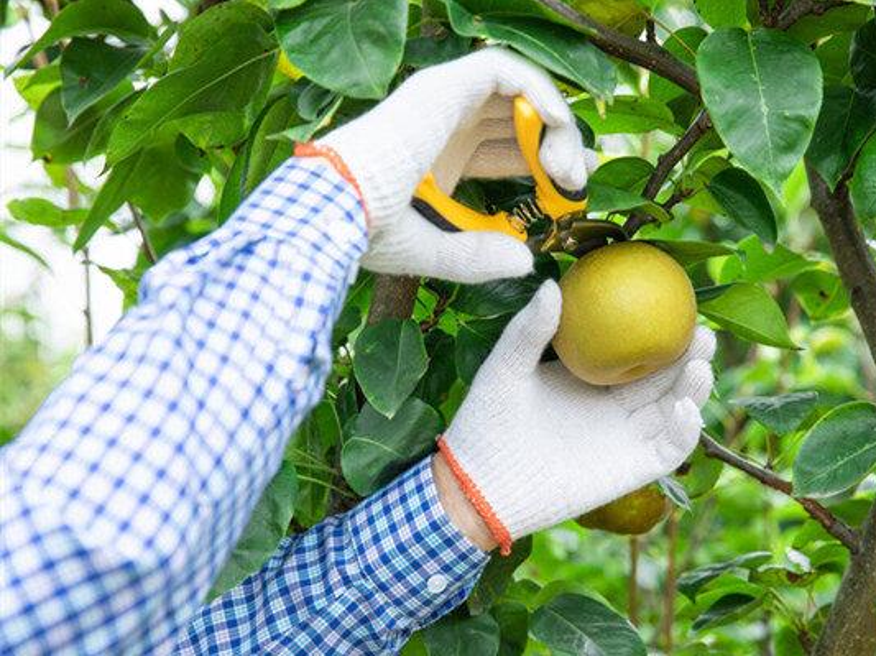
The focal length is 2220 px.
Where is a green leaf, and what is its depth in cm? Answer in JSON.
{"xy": [761, 97], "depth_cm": 131.1}
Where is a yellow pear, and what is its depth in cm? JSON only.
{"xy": [623, 313], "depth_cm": 136.7}
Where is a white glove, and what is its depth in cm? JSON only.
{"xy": [566, 429], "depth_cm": 145.5}
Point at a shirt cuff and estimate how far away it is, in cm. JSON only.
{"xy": [413, 549], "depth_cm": 141.6}
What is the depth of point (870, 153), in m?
1.413
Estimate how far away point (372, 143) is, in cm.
126.0
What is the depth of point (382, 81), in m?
1.253
